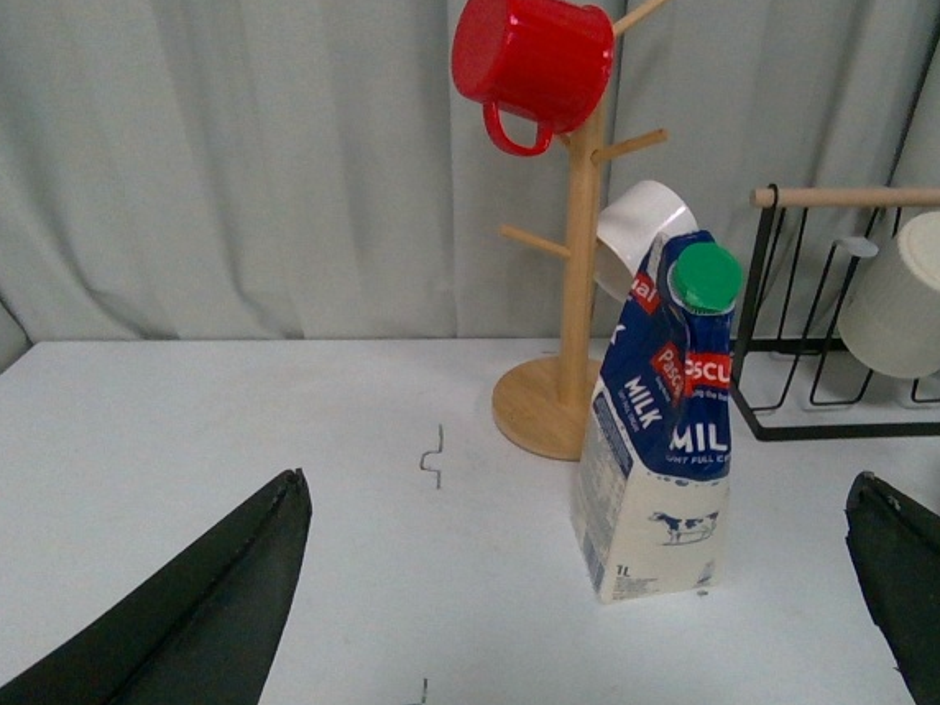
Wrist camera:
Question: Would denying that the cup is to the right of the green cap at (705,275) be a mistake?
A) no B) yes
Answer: A

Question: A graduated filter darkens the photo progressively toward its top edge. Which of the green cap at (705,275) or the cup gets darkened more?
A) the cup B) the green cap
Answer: A

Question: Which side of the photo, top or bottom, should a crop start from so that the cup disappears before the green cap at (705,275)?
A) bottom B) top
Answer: B

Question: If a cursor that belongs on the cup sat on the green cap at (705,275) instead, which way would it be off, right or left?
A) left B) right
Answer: B

